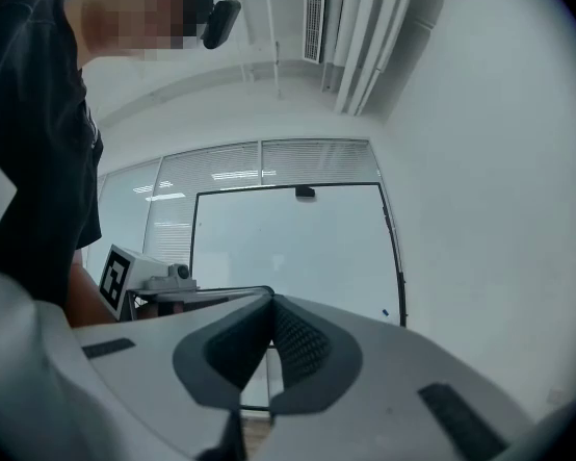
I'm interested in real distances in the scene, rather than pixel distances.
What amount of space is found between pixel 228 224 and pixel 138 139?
2142mm

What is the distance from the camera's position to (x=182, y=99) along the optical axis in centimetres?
156.4

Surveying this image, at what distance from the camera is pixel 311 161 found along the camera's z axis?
1361 millimetres

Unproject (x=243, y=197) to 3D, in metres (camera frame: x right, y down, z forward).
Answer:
(-0.273, -0.205, 0.932)

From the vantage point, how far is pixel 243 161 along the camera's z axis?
1.335m

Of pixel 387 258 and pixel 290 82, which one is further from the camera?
pixel 290 82

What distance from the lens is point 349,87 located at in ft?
4.179

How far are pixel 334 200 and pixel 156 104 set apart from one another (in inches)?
119.64

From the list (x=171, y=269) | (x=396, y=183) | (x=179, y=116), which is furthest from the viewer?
(x=179, y=116)

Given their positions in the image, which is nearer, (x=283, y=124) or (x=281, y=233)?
(x=281, y=233)

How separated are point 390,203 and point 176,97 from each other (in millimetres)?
3207

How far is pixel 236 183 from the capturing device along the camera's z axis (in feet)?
4.199

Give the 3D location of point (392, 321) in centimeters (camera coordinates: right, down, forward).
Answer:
(61.6, 53.3, 78.4)

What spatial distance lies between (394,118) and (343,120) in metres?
0.566

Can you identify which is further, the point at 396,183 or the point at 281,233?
the point at 396,183

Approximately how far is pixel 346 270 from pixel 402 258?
70.0cm

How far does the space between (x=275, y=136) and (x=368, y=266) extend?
1379 mm

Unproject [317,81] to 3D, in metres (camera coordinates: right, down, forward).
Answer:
(0.461, -2.025, 1.632)

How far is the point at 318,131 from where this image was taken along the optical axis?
1.420m

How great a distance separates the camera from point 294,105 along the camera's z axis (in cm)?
150.3

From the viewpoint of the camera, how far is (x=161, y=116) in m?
1.496

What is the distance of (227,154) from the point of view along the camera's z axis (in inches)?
53.26

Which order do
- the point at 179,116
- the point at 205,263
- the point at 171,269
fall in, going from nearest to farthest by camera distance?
1. the point at 171,269
2. the point at 205,263
3. the point at 179,116
